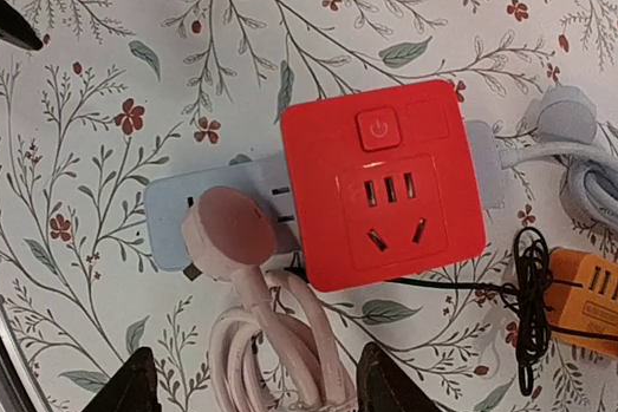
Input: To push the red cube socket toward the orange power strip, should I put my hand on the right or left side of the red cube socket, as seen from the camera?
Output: left
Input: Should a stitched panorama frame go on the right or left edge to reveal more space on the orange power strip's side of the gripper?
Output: right
